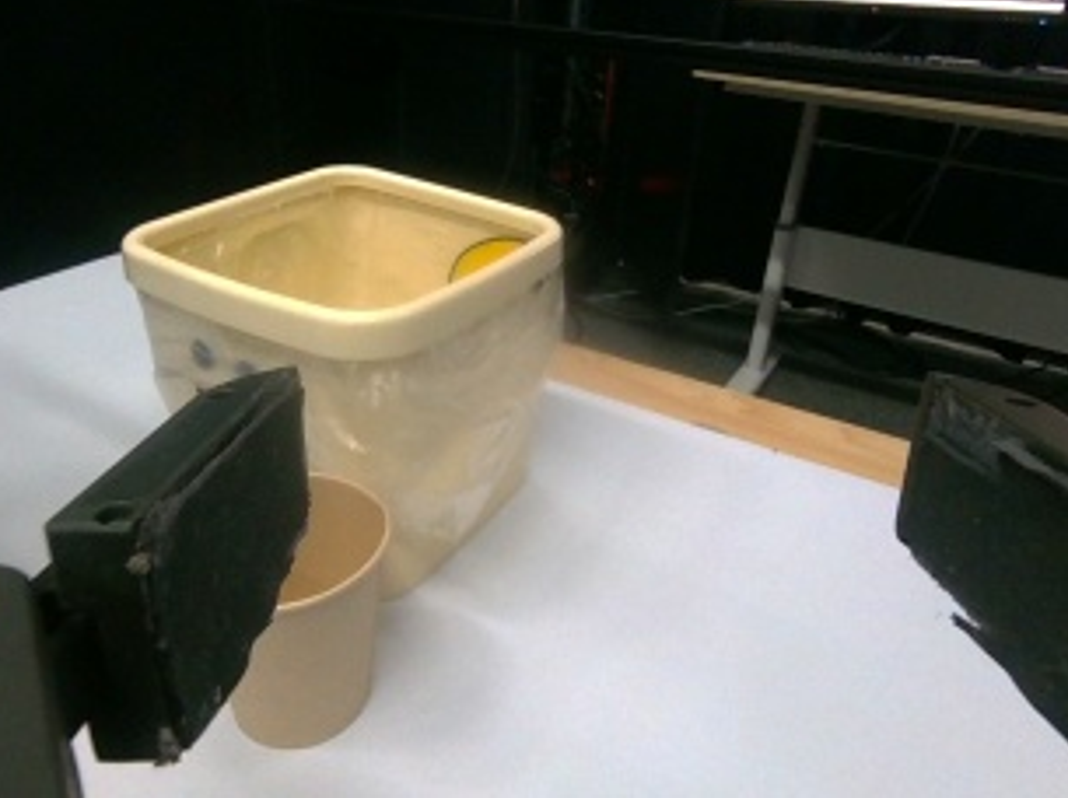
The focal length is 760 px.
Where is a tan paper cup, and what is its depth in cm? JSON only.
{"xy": [299, 698], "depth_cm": 26.9}
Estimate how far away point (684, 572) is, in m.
0.381
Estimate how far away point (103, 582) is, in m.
0.065
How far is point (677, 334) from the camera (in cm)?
214.2
